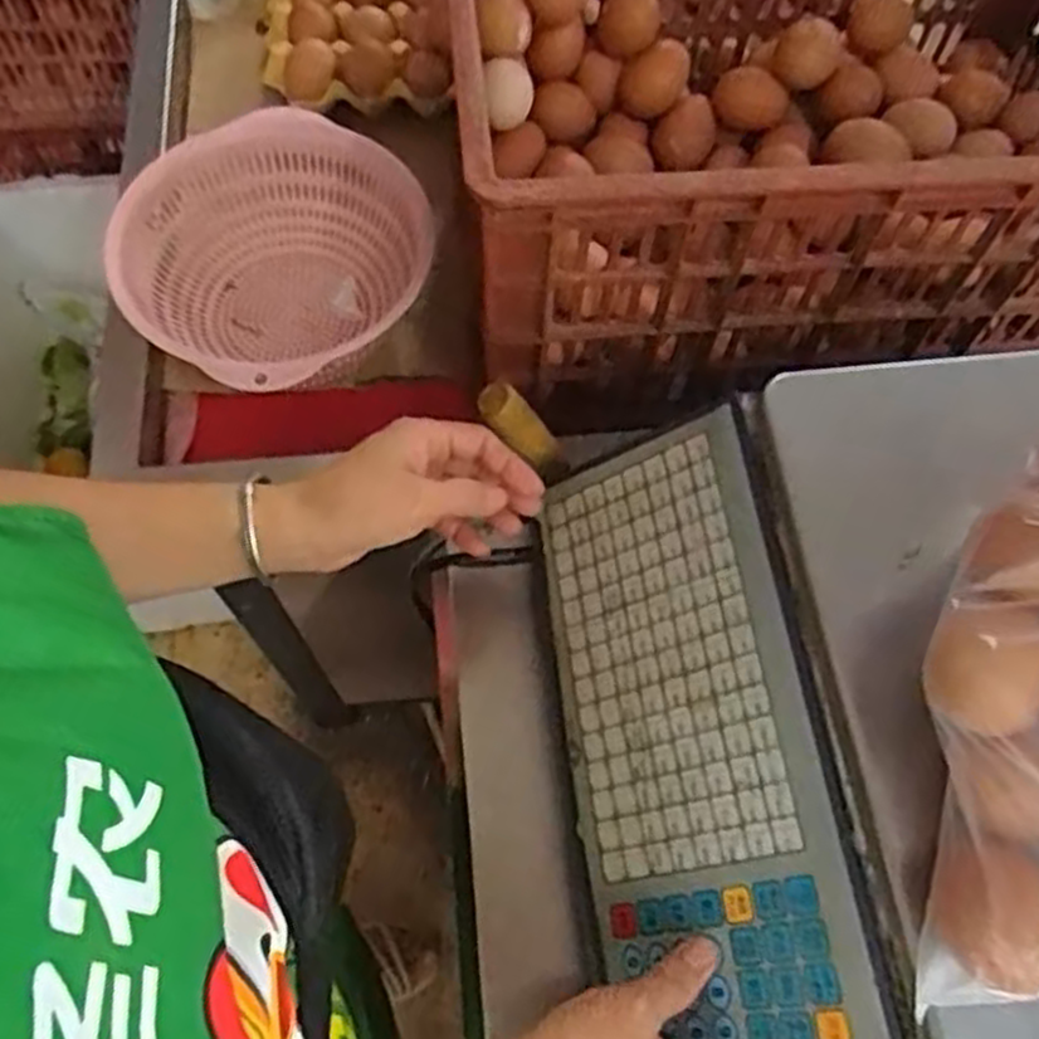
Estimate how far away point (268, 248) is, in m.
0.647
